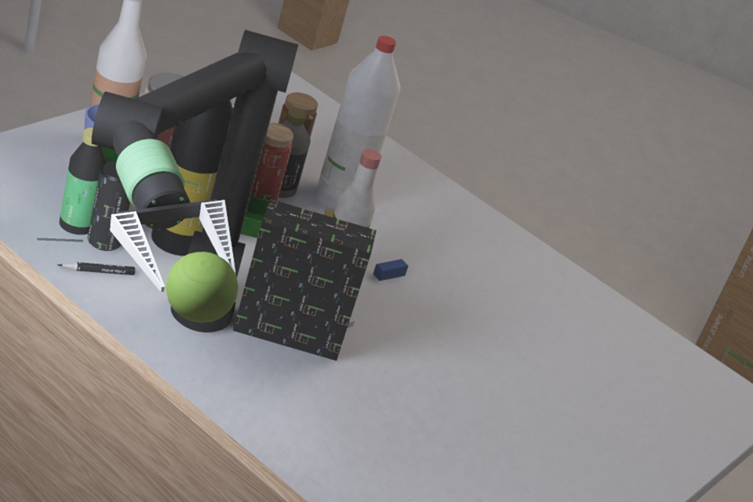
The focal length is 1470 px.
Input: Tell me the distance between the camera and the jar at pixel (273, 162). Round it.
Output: It's roughly 2.4 meters from the lens.
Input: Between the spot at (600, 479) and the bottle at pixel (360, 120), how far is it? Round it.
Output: Looks like 0.7 meters.
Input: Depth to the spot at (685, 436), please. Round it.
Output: The depth is 2.3 meters.
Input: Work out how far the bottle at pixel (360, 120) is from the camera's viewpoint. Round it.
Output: Approximately 2.4 meters.
